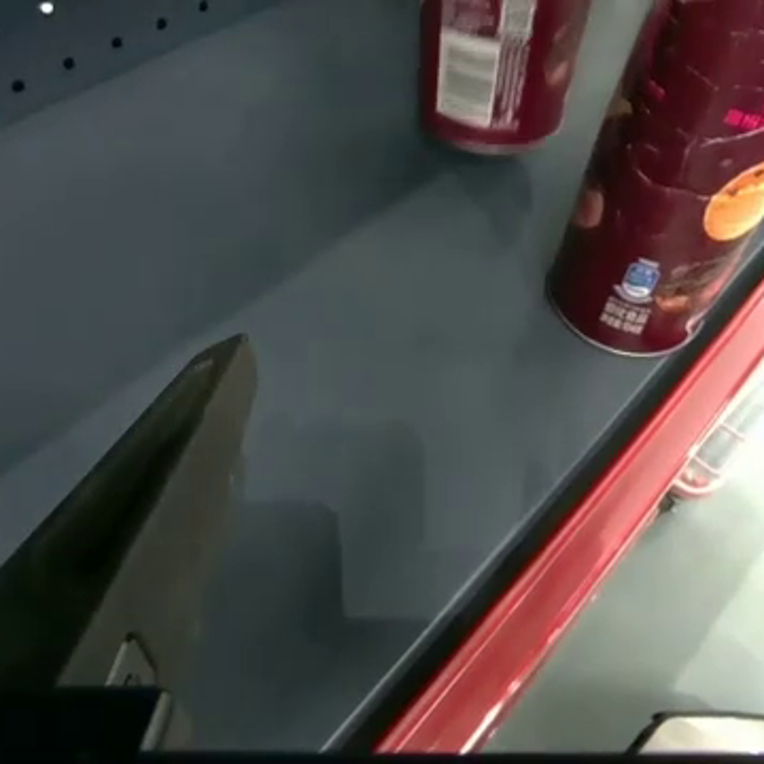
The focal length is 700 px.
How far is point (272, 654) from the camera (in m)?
0.200
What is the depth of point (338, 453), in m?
0.237
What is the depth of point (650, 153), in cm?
21.2
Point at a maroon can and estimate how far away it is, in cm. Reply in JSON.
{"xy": [499, 43], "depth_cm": 25.1}
